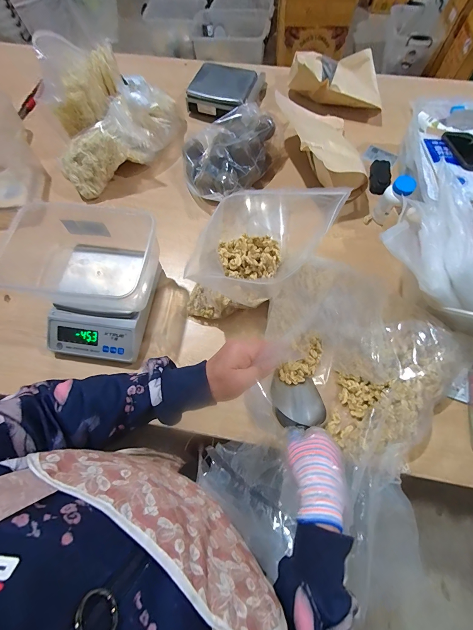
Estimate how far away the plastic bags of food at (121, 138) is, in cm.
75.4
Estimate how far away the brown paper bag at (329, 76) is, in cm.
87.1
